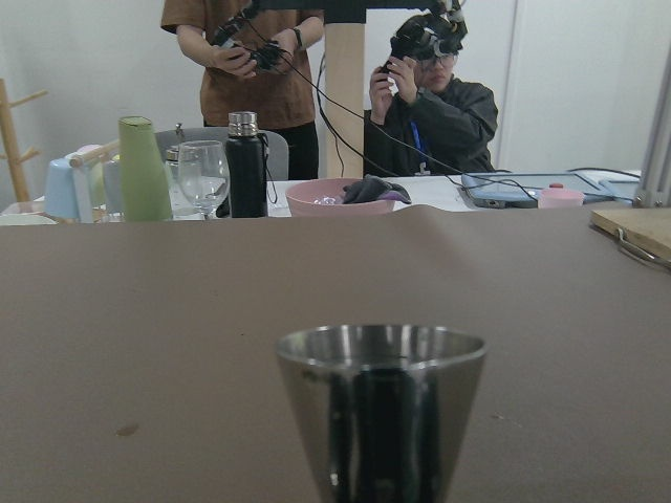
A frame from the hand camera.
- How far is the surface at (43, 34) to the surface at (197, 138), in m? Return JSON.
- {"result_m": 1.481}
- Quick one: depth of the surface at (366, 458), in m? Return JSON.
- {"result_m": 0.129}
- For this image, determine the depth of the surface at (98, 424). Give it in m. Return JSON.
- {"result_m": 0.296}
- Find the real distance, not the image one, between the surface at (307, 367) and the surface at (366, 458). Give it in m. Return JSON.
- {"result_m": 0.029}
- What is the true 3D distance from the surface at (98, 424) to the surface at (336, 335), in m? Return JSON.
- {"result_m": 0.189}
